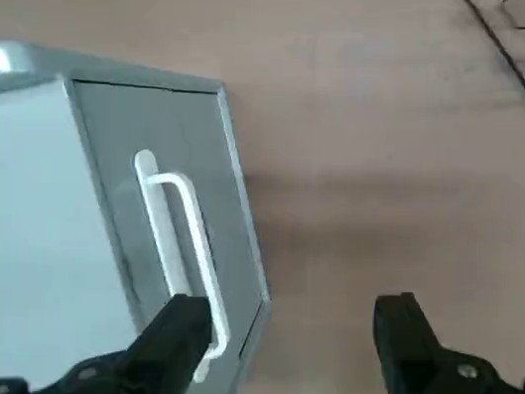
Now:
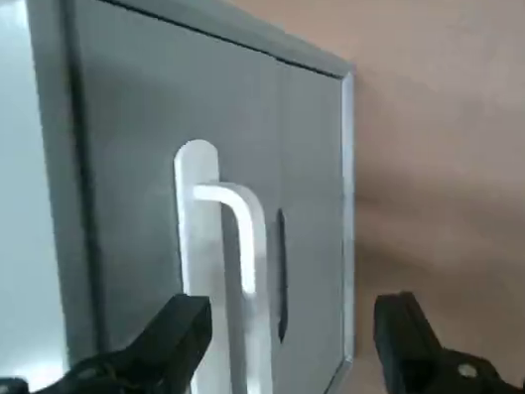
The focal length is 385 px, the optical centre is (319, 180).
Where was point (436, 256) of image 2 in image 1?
[309, 207]
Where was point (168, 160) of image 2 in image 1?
[130, 163]
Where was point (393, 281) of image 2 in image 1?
[285, 233]
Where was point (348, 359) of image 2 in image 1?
[266, 300]
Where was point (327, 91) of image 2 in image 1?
[207, 105]
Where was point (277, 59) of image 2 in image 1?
[172, 90]
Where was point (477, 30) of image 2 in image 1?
[303, 48]
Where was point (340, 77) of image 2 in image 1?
[215, 93]
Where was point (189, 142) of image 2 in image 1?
[139, 151]
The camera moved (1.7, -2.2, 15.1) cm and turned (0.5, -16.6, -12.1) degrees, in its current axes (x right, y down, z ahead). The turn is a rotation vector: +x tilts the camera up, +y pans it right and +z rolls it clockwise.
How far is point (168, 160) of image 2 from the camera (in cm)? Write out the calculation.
In image 1: (130, 163)
Lens distortion: small
Corrected for the turn = (130, 163) rotated by (-0.5, 16.6, 12.1) degrees = (260, 143)
Shift in x = 260 - 168 = 92 px
Pixels from centre = 260 - 319 = -59 px
Depth = (focal length · move right - pixels from centre · move ahead) / shift = (385 · 1.7 - (-59) · 15.1) / 92 = (654.5 - (-890.9)) / 92 = 1545.4 / 92 = 16.8 cm
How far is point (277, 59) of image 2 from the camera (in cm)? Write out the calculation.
In image 1: (172, 90)
Lens distortion: small
Corrected for the turn = (172, 90) rotated by (-0.5, 16.6, 12.1) degrees = (309, 83)
Shift in x = 309 - 277 = 32 px
Pixels from centre = 309 - 319 = -10 px
Depth = (focal length · move right - pixels from centre · move ahead) / shift = (385 · 1.7 - (-10) · 15.1) / 32 = (654.5 - (-151)) / 32 = 805.5 / 32 = 25.2 cm
